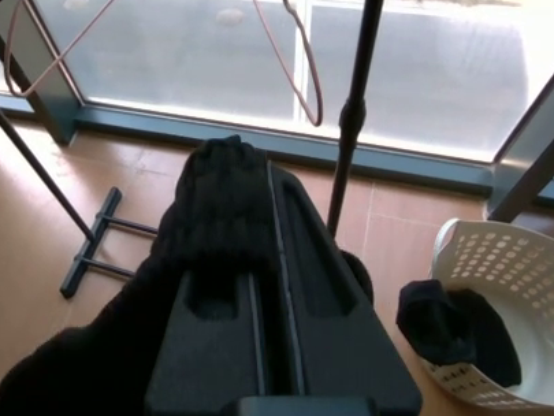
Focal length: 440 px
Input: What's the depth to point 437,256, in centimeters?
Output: 95 centimeters
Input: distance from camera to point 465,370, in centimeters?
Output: 95 centimeters
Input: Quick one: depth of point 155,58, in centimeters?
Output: 136 centimeters
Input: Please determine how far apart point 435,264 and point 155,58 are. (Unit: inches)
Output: 40 inches
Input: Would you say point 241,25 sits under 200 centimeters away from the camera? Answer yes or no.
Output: yes
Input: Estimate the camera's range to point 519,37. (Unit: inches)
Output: 42 inches
